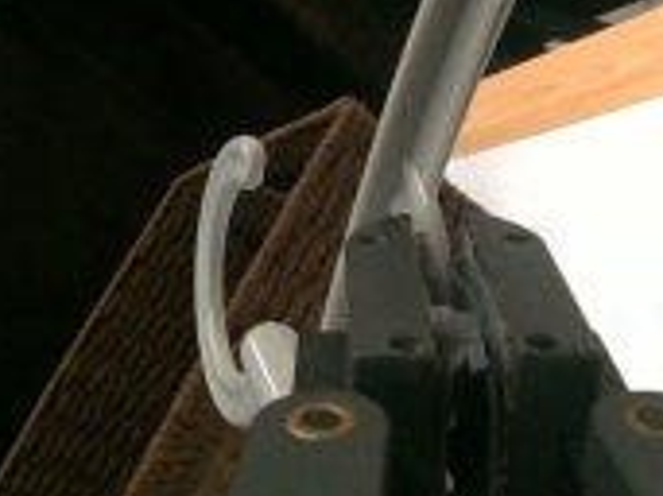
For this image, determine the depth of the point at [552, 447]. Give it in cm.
~8.1cm
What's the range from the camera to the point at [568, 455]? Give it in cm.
~7.9cm
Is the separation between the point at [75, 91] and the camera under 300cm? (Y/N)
Y
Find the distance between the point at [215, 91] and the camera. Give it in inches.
~57.7in
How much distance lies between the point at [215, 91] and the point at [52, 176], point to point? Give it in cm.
~32.1cm
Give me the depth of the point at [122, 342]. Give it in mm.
~623mm
